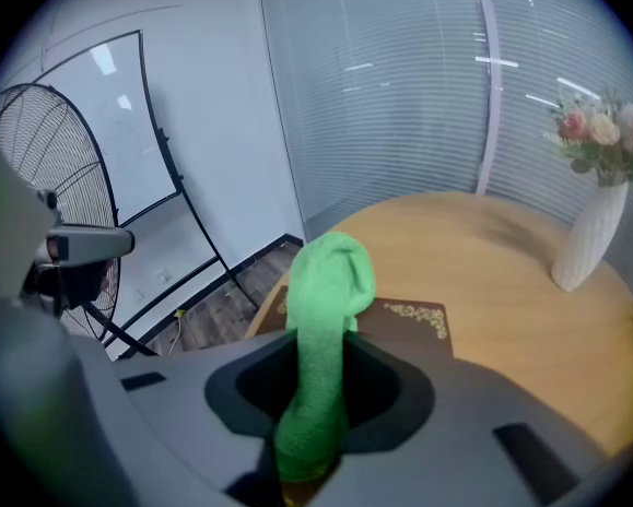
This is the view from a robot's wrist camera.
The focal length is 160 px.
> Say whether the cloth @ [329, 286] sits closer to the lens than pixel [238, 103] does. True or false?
True
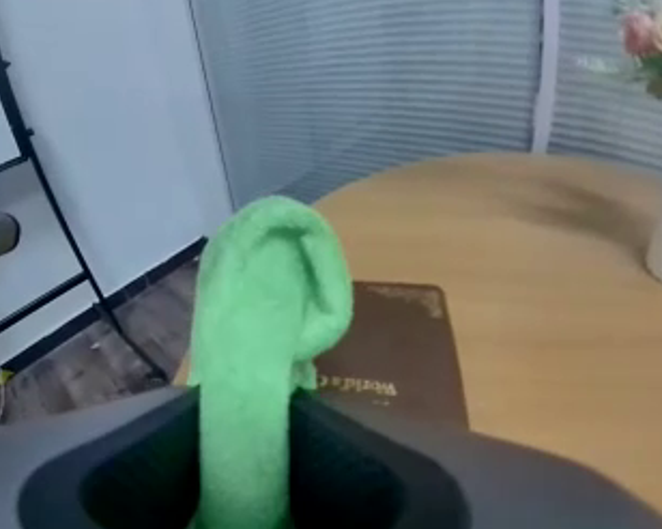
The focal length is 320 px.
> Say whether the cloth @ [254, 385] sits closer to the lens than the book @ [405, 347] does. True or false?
True
